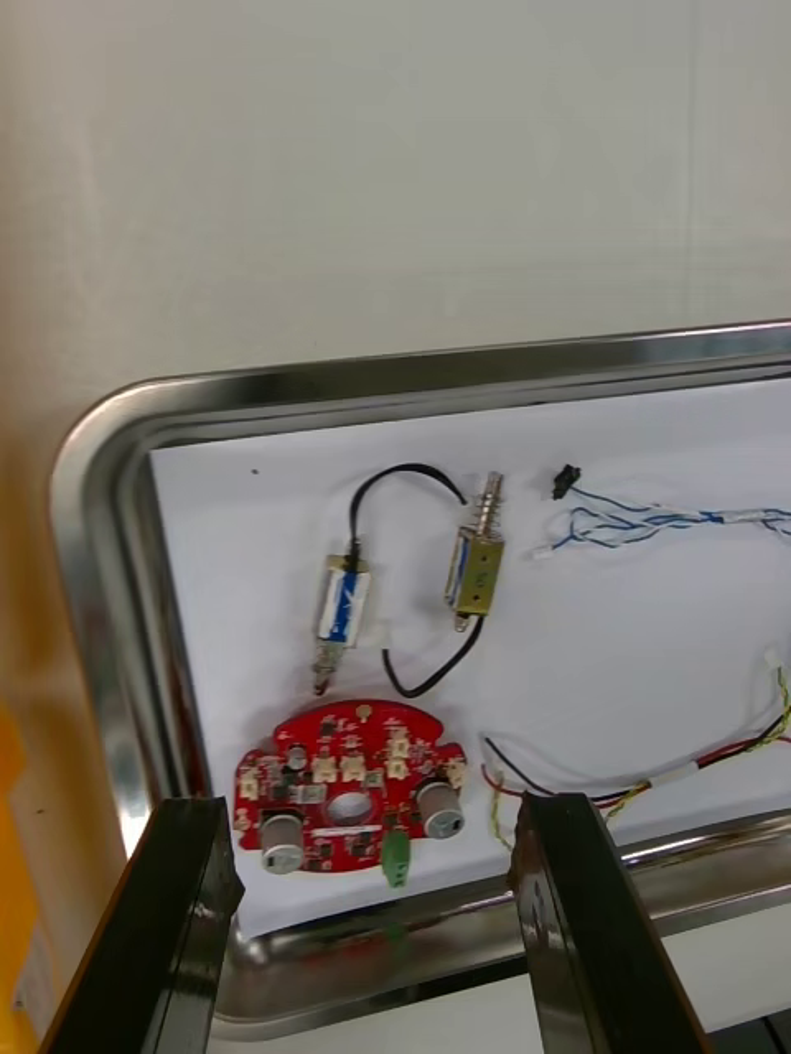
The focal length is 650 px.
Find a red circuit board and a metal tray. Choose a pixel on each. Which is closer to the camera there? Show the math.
Red circuit board: pixel (379, 751), depth ≈ 24.8 cm
Metal tray: pixel (106, 517), depth ≈ 20.3 cm
Comparison: 20.3 < 24.8
Closer to the camera: metal tray
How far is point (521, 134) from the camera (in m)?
0.219
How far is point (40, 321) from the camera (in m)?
0.204
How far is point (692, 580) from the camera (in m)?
0.273
